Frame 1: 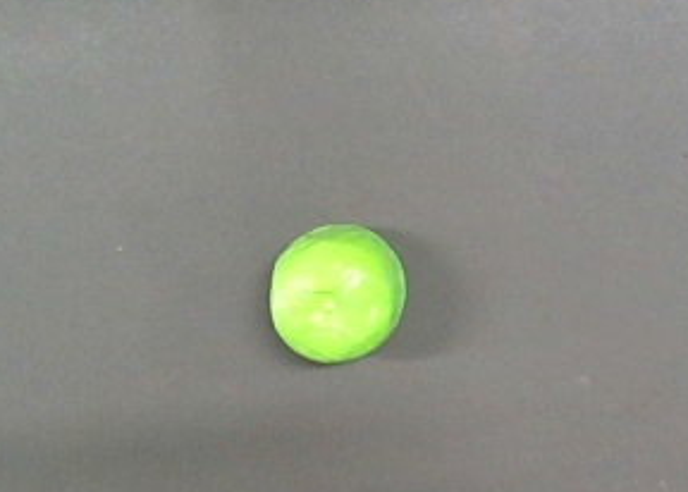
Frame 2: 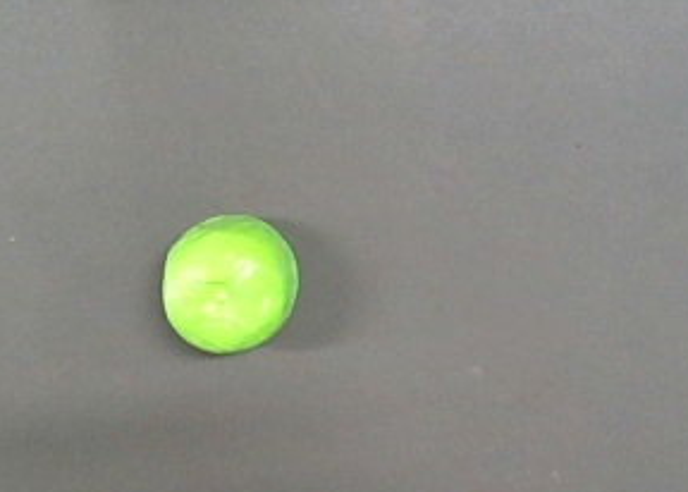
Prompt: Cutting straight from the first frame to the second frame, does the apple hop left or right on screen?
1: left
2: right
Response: 1

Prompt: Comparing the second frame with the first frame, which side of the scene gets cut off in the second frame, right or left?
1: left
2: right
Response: 1

